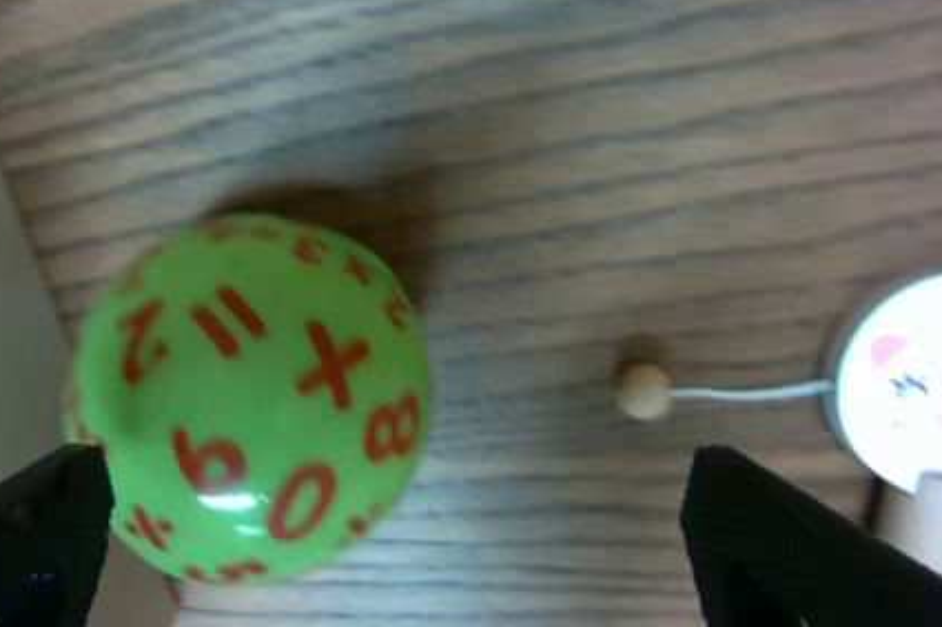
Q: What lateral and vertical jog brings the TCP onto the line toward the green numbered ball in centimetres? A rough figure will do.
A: 2cm left / 1cm up
